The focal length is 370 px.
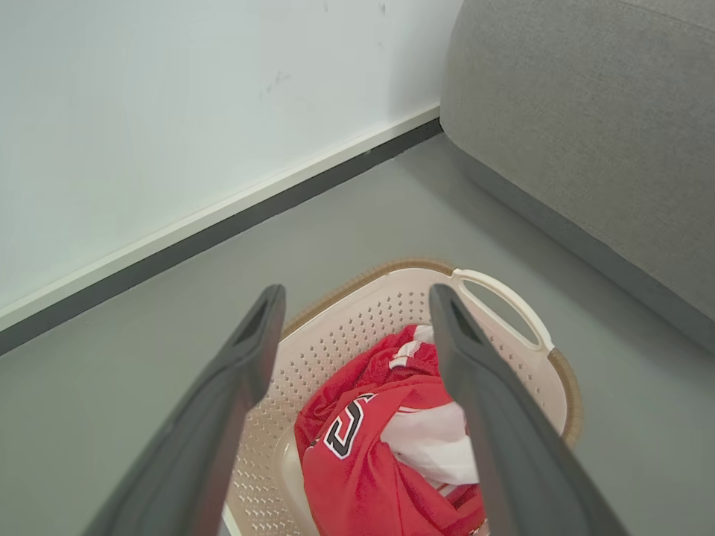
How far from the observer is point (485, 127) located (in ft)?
1.590

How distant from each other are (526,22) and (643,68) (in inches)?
5.37

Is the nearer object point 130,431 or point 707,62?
point 707,62

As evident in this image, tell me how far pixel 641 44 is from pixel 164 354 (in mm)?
623

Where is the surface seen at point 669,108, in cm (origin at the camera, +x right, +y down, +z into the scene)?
(26.9, -13.9, 30.7)

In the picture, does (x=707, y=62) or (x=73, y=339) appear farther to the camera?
(x=73, y=339)

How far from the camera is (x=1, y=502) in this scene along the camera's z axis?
37.2 cm

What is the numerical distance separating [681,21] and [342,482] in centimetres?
47.4

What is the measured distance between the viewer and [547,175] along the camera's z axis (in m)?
0.432

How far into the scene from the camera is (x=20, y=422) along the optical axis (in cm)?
42.7

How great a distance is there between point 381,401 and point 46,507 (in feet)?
1.331

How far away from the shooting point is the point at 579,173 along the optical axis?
0.397 meters

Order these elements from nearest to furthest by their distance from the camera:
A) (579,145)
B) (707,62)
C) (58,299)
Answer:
(707,62), (579,145), (58,299)

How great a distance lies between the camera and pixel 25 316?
1.701 ft

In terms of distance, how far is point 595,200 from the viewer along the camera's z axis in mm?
391

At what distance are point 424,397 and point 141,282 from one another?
469 millimetres

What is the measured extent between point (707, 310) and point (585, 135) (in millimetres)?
209

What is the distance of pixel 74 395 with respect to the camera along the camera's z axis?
0.448m

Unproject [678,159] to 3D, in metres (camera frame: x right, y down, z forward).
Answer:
(0.283, -0.096, 0.312)

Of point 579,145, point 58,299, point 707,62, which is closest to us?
point 707,62

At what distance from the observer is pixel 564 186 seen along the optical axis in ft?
1.372

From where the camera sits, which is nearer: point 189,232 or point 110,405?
point 110,405

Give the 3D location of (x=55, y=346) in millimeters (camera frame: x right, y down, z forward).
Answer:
(-425, 110, 488)
